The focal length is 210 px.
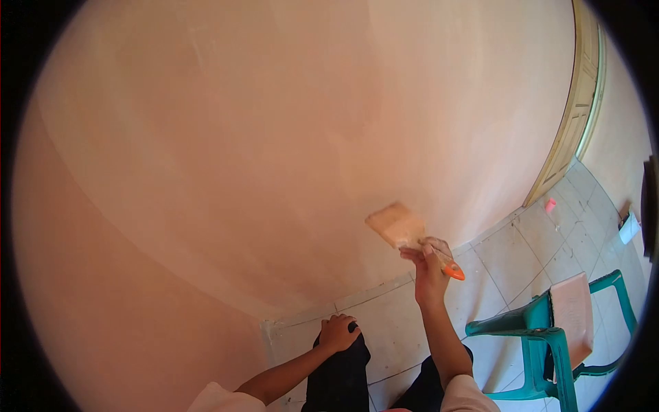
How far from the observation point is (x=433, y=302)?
1.098 feet

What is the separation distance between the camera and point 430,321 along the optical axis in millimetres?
351

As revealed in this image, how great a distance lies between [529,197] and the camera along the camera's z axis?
0.911 m

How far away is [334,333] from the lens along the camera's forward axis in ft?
1.787

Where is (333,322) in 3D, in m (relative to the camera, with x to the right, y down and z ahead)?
(-0.004, 0.354, 0.590)

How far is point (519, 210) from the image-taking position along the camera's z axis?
3.246ft

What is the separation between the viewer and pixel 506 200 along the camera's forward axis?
803 mm

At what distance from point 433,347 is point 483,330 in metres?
0.446

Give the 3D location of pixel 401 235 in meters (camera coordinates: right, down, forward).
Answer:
(0.123, 0.048, 0.376)

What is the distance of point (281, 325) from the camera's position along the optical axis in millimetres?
901

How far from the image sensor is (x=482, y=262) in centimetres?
89.2

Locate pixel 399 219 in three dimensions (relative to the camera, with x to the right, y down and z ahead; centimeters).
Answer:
(12.6, 2.0, 40.2)

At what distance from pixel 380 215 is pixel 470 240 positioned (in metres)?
0.830

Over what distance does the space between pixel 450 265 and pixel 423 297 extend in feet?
0.275

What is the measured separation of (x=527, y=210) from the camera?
3.207 ft
